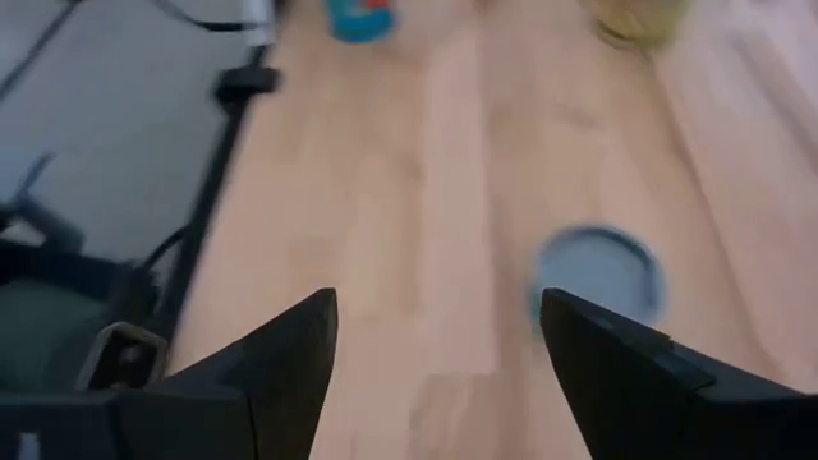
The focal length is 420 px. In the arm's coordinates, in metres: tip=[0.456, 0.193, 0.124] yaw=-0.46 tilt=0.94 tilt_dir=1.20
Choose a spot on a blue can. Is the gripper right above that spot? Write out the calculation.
Blue can: at (364, 21)
Going straight down, the gripper lands at: (455, 401)
Error right in the picture ≈ -0.061 m
Error up in the picture ≈ 0.312 m
Picture right, in the arm's axes = (cos(yaw), sin(yaw)) = (cos(-0.46), sin(-0.46)) = (0.896, -0.444)
Picture up, in the arm's axes = (-sin(yaw), cos(yaw)) = (0.444, 0.896)
Move = error right × picture right + error up × picture up = -0.061 × (0.896, -0.444) + 0.312 × (0.444, 0.896) = (0.084, 0.307) m
Target = tip + move = (0.456, 0.193) + (0.084, 0.307) = (0.540, 0.500) m
Distance to move = √(0.084² + 0.307²) = 0.318 m
Lined up (within 0.02 m)? 0.318 ≥ 0.02, so no
